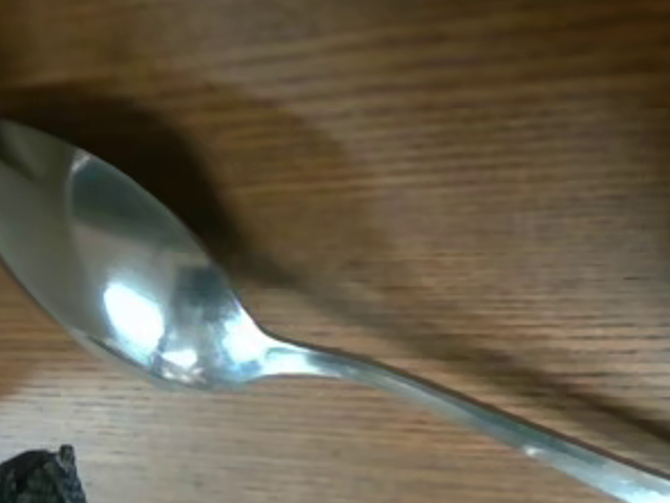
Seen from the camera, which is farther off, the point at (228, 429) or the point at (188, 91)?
The point at (228, 429)
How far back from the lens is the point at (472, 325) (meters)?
Approximately 0.120 metres
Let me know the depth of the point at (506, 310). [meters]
Approximately 0.116 metres
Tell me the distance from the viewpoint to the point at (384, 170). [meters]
Approximately 0.110 metres
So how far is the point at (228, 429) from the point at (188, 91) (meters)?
Approximately 0.073 metres
